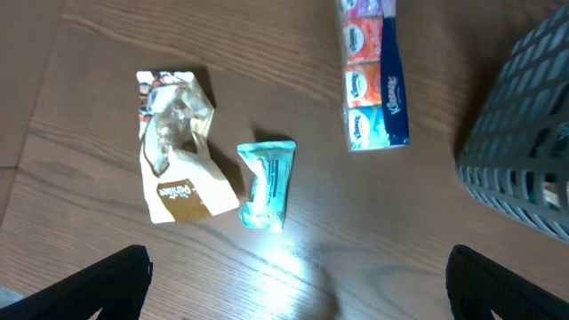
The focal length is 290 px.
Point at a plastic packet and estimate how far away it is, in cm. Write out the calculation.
Location: (188, 191)
Endpoints: (157, 72), (197, 220)
Apparent size = √((197 − 157)² + (220 − 72)²) = 153 px
Physical size ≈ 22.8 cm
Depth = focal length × physical size ÷ apparent size = 290 × 22.8 ÷ 153 = 43.2 cm
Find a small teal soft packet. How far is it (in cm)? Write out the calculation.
Location: (268, 156)
Endpoints: (266, 142), (266, 228)
Apparent size = 228 − 142 = 86 px
Physical size ≈ 11.7 cm
Depth = focal length × physical size ÷ apparent size = 290 × 11.7 ÷ 86 = 39.5 cm
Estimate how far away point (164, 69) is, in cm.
44.6
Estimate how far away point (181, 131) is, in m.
0.411
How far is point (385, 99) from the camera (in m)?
0.349
